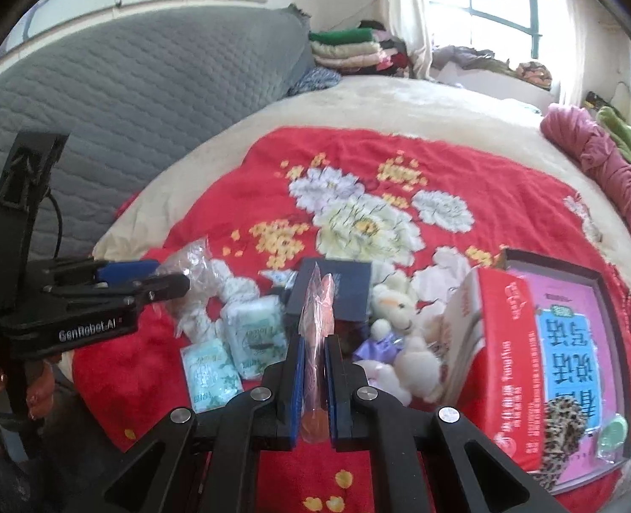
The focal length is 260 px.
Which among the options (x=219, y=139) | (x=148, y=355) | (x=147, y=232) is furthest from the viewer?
(x=219, y=139)

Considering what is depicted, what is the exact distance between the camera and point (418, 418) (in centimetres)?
6.2

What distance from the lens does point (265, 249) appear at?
36.7 cm

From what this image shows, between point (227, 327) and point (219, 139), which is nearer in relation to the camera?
point (227, 327)

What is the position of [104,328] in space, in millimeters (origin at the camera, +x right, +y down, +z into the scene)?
(-104, 33, 94)

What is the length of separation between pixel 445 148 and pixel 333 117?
0.39 metres

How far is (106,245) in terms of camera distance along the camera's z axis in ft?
1.37

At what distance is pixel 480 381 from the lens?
14.2cm

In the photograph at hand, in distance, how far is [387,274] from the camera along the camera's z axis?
0.31 meters

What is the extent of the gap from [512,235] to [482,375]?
1.039 feet

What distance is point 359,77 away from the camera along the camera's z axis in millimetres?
1393

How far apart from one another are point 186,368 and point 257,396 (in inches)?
7.86

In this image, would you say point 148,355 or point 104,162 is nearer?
point 148,355

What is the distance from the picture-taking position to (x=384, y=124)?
0.70 m

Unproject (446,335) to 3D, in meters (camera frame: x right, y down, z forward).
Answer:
(0.129, 0.076, 0.228)

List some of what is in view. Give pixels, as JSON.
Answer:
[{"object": "thin pink packet", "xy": [318, 319]}]

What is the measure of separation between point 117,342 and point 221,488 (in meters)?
0.35

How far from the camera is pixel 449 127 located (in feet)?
2.27
